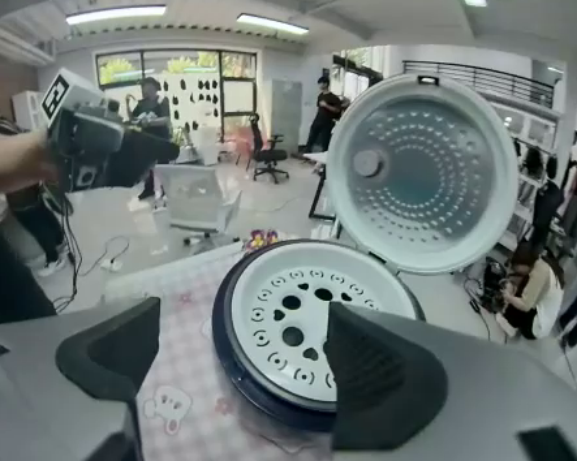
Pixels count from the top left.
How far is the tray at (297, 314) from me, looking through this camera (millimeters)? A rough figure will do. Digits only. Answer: 259
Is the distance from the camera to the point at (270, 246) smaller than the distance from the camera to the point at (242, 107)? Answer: Yes
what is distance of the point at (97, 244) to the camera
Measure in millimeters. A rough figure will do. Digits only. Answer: 1516
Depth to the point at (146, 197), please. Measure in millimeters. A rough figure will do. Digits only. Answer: 2499
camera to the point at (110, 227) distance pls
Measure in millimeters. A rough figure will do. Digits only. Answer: 1775
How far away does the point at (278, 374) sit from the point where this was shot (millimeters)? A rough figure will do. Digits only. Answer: 163
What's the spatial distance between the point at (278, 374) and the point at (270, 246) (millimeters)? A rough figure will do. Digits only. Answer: 186
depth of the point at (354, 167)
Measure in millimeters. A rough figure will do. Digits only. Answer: 307
